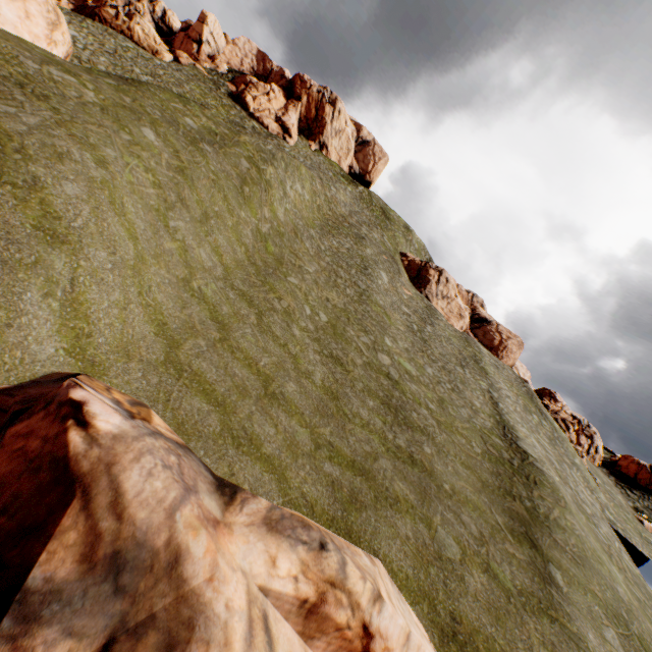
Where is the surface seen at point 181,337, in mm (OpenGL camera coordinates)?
(-5486, -446, -12406)

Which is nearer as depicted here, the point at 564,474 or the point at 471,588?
the point at 471,588

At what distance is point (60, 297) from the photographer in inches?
343

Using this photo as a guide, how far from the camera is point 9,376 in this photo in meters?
7.26

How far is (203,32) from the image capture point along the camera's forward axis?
56.2 metres

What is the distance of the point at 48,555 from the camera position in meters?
4.05

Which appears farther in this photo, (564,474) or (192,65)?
(192,65)

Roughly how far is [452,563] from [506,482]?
976 cm

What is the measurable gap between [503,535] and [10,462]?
61.1ft

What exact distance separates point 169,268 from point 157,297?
6.55 feet

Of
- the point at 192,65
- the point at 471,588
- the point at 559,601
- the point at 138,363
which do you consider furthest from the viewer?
the point at 192,65

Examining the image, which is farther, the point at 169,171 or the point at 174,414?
the point at 169,171

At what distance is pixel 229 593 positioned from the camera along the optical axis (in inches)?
203

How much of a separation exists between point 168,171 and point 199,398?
12819mm

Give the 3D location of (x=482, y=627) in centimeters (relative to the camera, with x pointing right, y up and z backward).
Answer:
(513, -987, -1069)

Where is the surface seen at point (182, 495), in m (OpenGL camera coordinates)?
(-2.47, -2.93, -5.63)

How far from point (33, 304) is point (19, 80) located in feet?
37.4

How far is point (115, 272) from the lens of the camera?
34.3ft

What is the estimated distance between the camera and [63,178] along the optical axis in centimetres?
1038

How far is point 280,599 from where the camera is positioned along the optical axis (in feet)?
20.2

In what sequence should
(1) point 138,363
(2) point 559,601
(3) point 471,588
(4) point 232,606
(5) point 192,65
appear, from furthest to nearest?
1. (5) point 192,65
2. (2) point 559,601
3. (3) point 471,588
4. (1) point 138,363
5. (4) point 232,606

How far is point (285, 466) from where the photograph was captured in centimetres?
1156

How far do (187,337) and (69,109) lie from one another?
10966 mm
